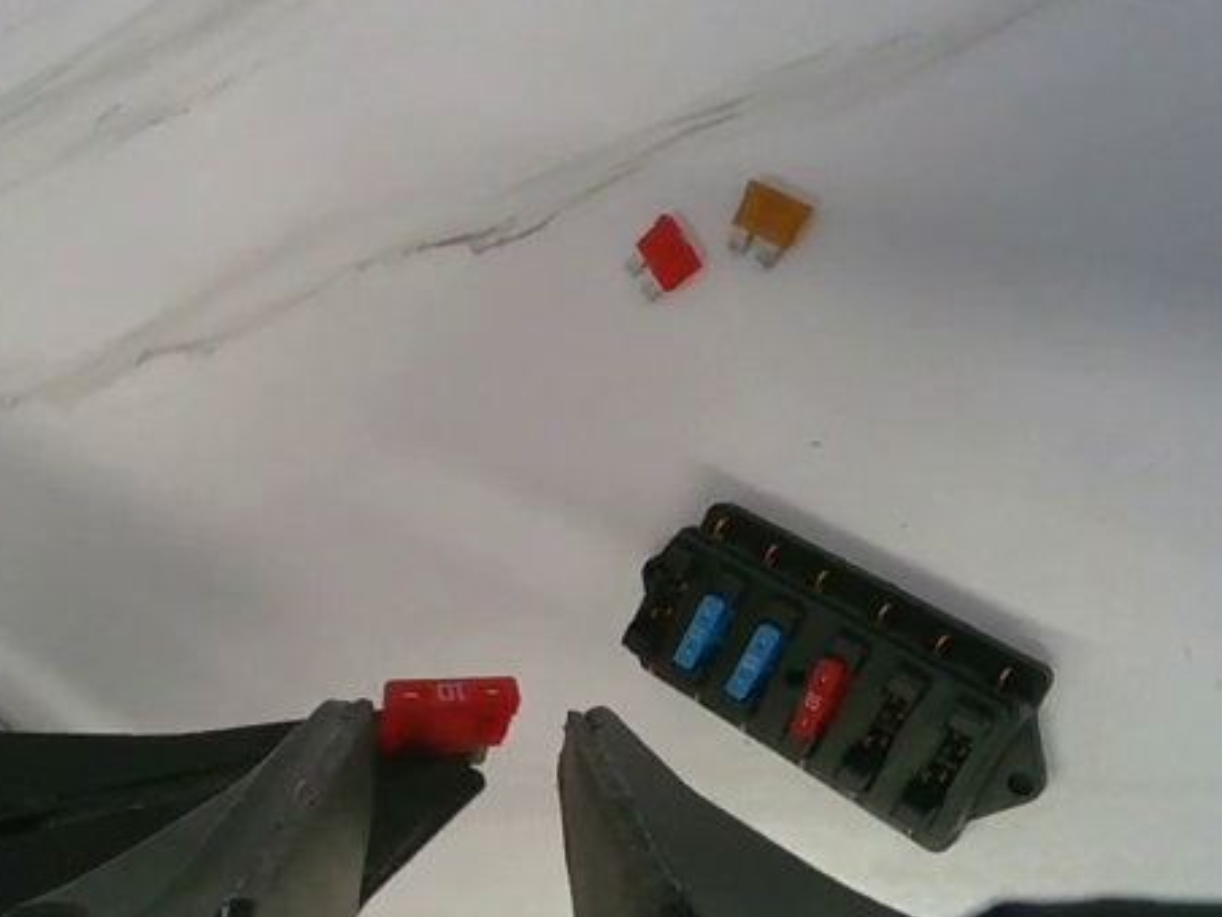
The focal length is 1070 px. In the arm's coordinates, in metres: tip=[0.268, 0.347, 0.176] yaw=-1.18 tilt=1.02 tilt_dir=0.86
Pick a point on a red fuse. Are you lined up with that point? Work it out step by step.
Red fuse: at (452, 715)
Spot straight below the gripper: (445, 728)
Offset right in the image ~ 0.002 m
Offset up in the image ~ 0.002 m
Image right, in the arm's axes = (cos(yaw), sin(yaw)) = (cos(-1.18), sin(-1.18)) = (0.381, -0.925)
Image up, in the arm's axes = (-sin(yaw), cos(yaw)) = (0.925, 0.381)
Move = offset right * image right + offset up * image up = 0.002 * (0.381, -0.925) + 0.002 * (0.925, 0.381) = (0.003, -0.001) m
New position = tip + move = (0.268, 0.347) + (0.003, -0.001) = (0.271, 0.346) m
Distance to move = sqrt(0.003**2 + (-0.001)**2) = 0.003 m
Lined up (within 0.02 m)? 0.003 < 0.02, so yes
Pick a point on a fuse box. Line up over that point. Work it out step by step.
Fuse box: at (901, 707)
Spot straight below the gripper: (445, 728)
Offset right in the image ~ 0.024 m
Offset up in the image ~ -0.008 m
Image right, in the arm's axes = (cos(yaw), sin(yaw)) = (cos(-1.18), sin(-1.18)) = (0.381, -0.925)
Image up, in the arm's axes = (-sin(yaw), cos(yaw)) = (0.925, 0.381)
Move = offset right * image right + offset up * image up = 0.024 * (0.381, -0.925) + (-0.008) * (0.925, 0.381) = (0.002, -0.025) m
New position = tip + move = (0.268, 0.347) + (0.002, -0.025) = (0.270, 0.322) m
Distance to move = sqrt(0.002**2 + (-0.025)**2) = 0.025 m
Lined up already (within 0.02 m)? 0.025 >= 0.02, so no
